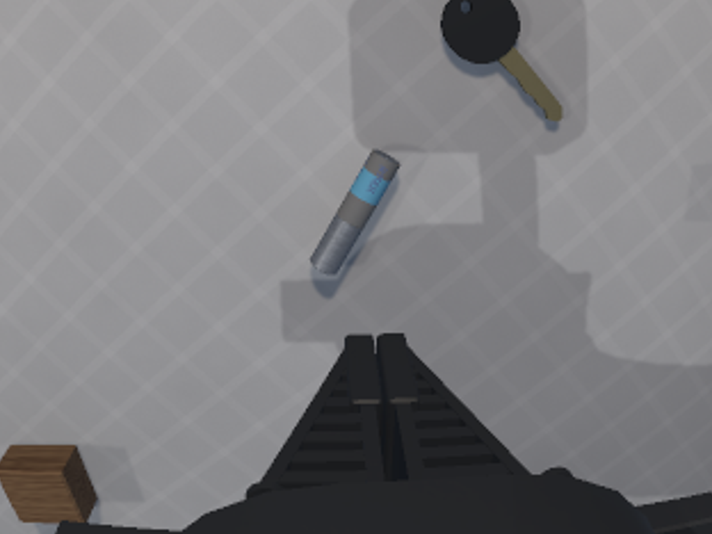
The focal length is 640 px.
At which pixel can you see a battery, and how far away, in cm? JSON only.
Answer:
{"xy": [354, 213], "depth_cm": 20.8}

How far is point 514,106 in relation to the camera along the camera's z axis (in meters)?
0.21

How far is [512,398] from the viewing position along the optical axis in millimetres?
252

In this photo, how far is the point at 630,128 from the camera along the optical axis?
0.692ft

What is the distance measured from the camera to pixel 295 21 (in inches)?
7.59

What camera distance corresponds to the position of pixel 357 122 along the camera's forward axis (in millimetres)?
206

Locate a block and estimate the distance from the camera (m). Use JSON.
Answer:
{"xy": [46, 482], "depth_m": 0.238}

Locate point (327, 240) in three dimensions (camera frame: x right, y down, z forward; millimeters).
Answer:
(-9, -9, 213)

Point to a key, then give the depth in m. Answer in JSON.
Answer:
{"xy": [494, 39], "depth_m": 0.194}

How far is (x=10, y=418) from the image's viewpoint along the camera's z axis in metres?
0.25

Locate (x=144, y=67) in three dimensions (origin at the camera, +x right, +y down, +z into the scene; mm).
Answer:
(-69, -65, 196)

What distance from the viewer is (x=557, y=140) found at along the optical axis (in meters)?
0.21

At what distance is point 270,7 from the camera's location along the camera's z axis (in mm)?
191
